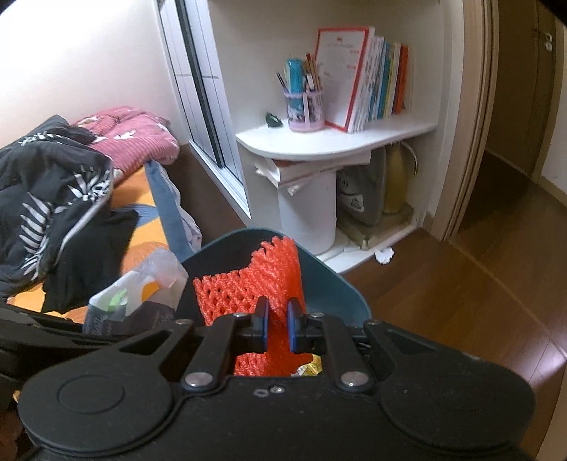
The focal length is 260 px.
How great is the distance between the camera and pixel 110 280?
36.4 centimetres

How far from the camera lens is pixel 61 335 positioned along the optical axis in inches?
3.52

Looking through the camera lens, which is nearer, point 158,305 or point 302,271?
point 158,305

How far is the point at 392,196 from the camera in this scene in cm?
80.8

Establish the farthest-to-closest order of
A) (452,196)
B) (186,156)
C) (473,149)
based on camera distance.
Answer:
(186,156), (452,196), (473,149)

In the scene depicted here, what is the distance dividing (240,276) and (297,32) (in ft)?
2.303

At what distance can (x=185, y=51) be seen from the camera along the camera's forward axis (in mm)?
833

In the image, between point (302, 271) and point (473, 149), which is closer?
point (302, 271)

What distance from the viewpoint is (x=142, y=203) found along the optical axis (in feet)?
1.736

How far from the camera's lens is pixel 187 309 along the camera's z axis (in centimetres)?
34.1

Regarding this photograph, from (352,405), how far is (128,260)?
1.473 feet

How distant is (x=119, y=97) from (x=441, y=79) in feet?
5.327

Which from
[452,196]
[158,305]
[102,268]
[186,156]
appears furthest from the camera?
[186,156]

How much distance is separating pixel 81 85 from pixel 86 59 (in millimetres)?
165

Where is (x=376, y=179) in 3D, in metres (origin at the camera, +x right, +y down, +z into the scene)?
(0.294, -0.182, 0.734)

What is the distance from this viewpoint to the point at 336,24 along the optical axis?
0.561 meters

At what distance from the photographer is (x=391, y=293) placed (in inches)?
29.52

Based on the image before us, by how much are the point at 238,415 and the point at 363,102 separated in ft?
2.165

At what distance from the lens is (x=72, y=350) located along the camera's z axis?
0.080 metres

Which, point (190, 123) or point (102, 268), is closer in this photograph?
point (102, 268)

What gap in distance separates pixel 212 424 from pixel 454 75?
838 mm

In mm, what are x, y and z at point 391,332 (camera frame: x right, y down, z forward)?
(40, 32, 82)

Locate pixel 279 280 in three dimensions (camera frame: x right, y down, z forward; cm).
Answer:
(0.1, 2.2, 14.3)
